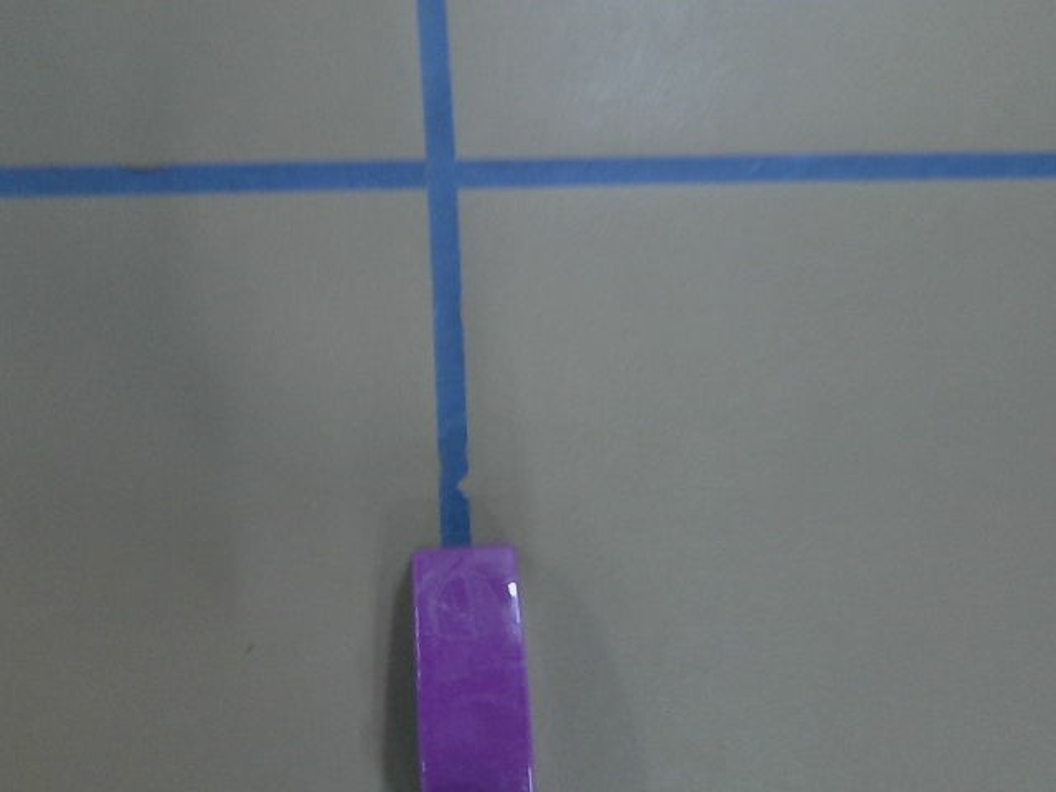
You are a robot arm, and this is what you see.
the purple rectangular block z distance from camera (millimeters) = 211
